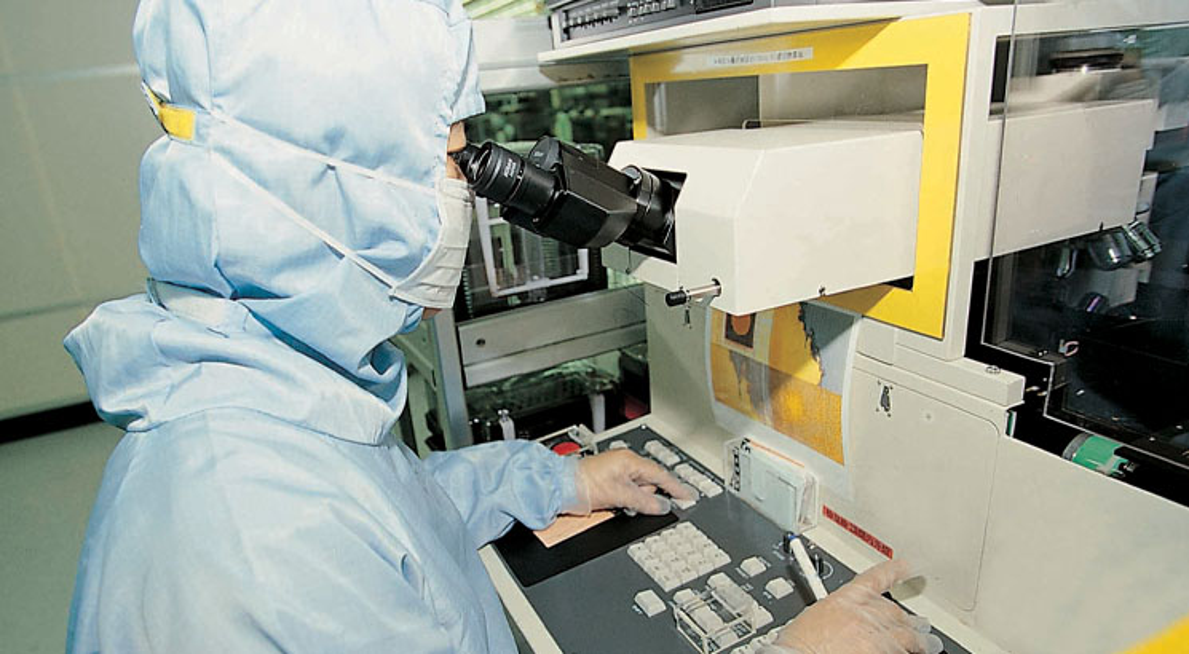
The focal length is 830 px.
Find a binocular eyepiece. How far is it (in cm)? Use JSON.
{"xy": [575, 195], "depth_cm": 90.0}
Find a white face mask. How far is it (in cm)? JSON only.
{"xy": [444, 252], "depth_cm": 87.4}
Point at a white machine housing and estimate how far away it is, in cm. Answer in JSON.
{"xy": [784, 211], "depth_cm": 85.2}
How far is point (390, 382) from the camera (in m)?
0.930
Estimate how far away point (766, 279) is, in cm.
86.4
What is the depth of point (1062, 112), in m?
0.902
